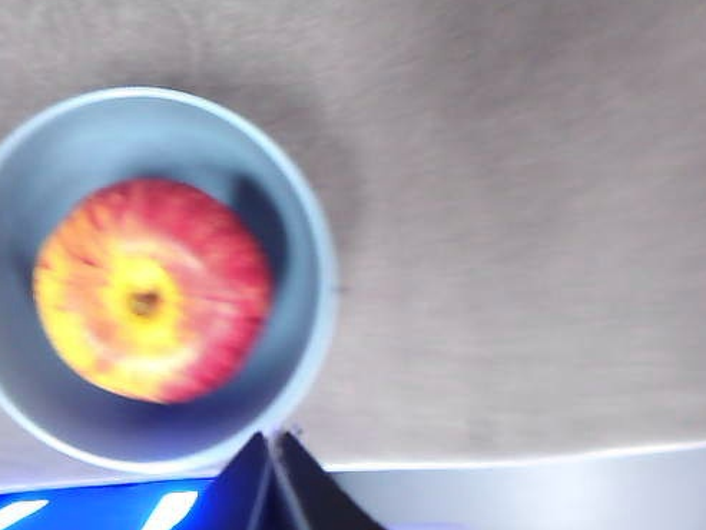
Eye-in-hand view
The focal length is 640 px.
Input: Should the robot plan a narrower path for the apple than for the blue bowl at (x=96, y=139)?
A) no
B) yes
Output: B
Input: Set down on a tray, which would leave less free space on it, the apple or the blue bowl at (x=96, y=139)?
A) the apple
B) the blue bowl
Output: B
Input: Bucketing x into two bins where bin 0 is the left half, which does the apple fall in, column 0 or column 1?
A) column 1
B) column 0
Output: B
